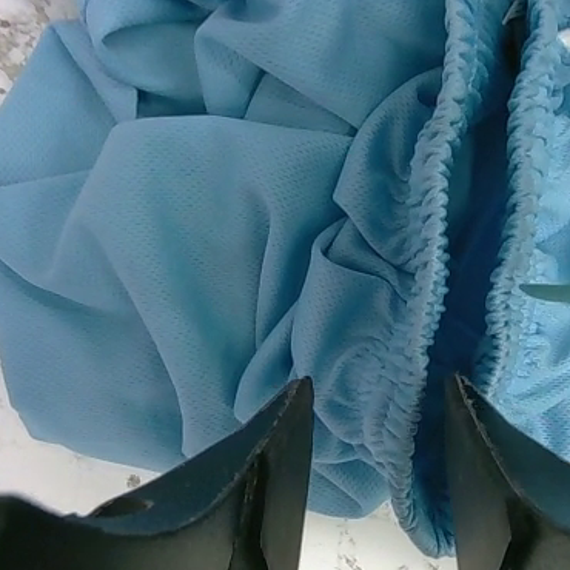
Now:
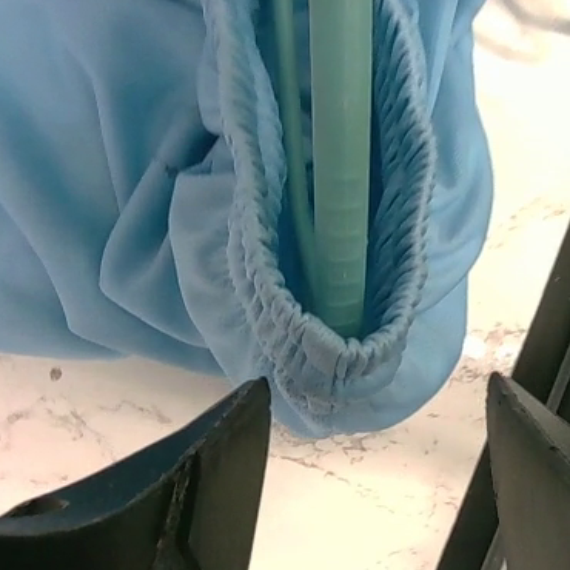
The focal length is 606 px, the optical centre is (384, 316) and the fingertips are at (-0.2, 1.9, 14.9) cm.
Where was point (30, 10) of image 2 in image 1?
[211, 132]
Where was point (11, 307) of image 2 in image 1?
[125, 421]
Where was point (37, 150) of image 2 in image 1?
[189, 270]
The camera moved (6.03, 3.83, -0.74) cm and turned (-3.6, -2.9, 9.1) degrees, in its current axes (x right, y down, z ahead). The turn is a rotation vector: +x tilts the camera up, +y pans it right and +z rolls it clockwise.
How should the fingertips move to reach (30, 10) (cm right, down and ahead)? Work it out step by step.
Match in image 1: (211, 132)
Lens distortion: small
Corrected for the turn = (211, 132) rotated by (3.6, 2.9, -9.1) degrees = (211, 120)
Disparity in x = 211 - 30 = 181 px
Pixels from centre = 211 - 384 = -173 px
Depth = (focal length × move right - pixels from centre × move ahead) / disparity = (606 × 6.03 - (-173) × (-0.74)) / 181 = (3654.18 - 128.02) / 181 = 3526.16 / 181 = 19.5 cm
Right of the camera ≈ -11.6 cm
Down from the camera ≈ -10.1 cm
Offset = (right, down, depth) - fingertips = (-11.6, -10.1, 19.5) - (-0.2, 1.9, 14.9) = (-11.4, -12.0, 4.6) cm
Would the fingertips close on that exact spot? no
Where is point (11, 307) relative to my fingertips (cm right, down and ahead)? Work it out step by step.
Match in image 1: (125, 421)
Lens distortion: small
Corrected for the turn = (125, 421) rotated by (3.6, 2.9, -9.1) degrees = (179, 417)
Disparity in x = 179 - 11 = 168 px
Pixels from centre = 179 - 384 = -205 px
Depth = (focal length × move right - pixels from centre × move ahead) / disparity = (606 × 6.03 - (-205) × (-0.74)) / 168 = (3654.18 - 151.7) / 168 = 3502.48 / 168 = 20.8 cm
Right of the camera ≈ -13.0 cm
Down from the camera ≈ -0.3 cm
Offset = (right, down, depth) - fingertips = (-13.0, -0.3, 20.8) - (-0.2, 1.9, 14.9) = (-12.8, -2.2, 5.9) cm
Would the fingertips close on that exact spot? no
